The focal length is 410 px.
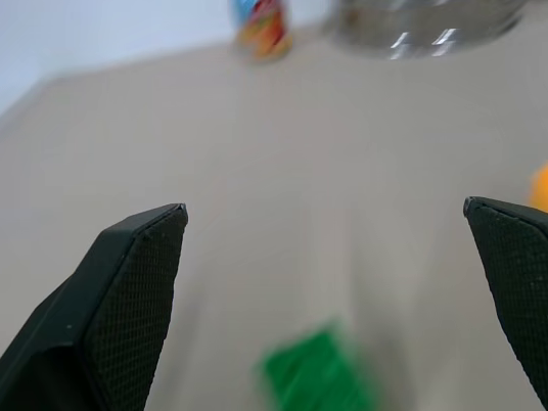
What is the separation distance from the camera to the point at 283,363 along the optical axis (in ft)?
0.454

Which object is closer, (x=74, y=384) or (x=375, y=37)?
(x=74, y=384)

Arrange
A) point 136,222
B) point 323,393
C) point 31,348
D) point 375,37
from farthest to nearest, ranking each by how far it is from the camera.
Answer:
point 375,37 > point 323,393 > point 136,222 > point 31,348

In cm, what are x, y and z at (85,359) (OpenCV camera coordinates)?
(-2.7, 2.2, 5.9)

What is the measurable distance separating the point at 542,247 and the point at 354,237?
0.529ft

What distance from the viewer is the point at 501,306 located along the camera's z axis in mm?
85

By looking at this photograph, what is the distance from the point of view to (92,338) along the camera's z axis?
59 mm

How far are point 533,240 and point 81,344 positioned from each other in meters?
0.079

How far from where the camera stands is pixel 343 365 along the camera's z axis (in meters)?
0.135

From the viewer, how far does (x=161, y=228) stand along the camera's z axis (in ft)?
0.285

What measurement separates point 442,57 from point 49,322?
0.479m

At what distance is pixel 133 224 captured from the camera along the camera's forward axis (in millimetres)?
83

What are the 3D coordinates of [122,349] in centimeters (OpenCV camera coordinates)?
(-2.5, 2.3, 6.7)

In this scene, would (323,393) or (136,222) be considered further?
(323,393)

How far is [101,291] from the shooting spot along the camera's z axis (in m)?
0.064

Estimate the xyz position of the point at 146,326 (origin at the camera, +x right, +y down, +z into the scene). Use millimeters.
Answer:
(-24, 22, 76)

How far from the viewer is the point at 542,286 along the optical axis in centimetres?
7.1

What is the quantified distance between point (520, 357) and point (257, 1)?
0.463m

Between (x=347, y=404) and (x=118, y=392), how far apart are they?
8.7 cm

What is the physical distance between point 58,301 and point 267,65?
0.523 meters

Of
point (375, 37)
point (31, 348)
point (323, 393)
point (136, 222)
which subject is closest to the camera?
point (31, 348)

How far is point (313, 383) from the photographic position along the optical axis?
0.132 m
